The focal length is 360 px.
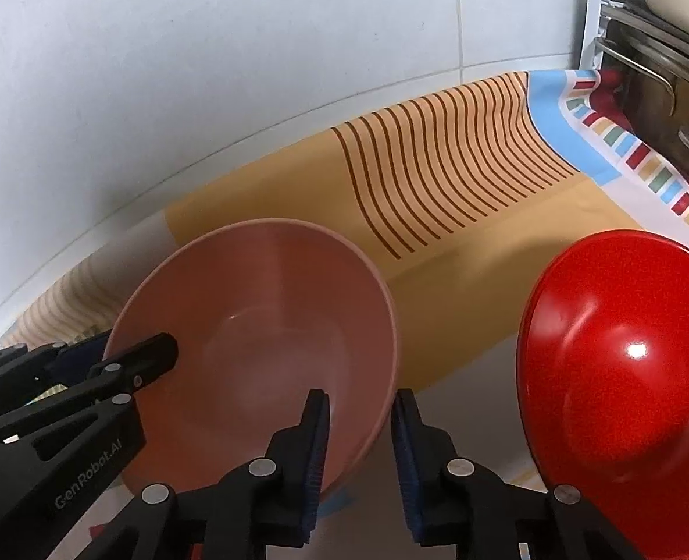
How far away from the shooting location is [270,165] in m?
0.192

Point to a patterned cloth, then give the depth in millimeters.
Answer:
(471, 263), 191 millimeters

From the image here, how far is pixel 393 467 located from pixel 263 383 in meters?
0.072

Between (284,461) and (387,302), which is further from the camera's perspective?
(387,302)

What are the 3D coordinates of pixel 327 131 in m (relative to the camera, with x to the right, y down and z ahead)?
(-0.010, -0.086, 0.196)

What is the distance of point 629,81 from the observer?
197 millimetres

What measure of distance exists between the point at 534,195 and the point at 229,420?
22.8 cm

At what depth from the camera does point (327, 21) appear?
0.170 meters

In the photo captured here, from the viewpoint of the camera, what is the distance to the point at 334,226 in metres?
0.217

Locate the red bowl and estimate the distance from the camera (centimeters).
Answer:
[645, 397], 10.7 centimeters

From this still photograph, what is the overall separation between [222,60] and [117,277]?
0.138m

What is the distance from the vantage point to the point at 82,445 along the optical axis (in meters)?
0.070

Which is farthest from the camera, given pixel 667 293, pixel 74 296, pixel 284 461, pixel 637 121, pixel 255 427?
pixel 637 121

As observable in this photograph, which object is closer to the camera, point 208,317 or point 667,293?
point 667,293

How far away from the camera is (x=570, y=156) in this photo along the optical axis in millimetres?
230

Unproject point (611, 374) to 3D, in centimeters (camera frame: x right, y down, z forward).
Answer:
(11.3, 3.8, 11.7)

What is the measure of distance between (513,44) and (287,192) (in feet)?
0.716

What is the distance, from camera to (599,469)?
100 mm

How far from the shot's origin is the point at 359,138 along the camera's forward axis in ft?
0.651
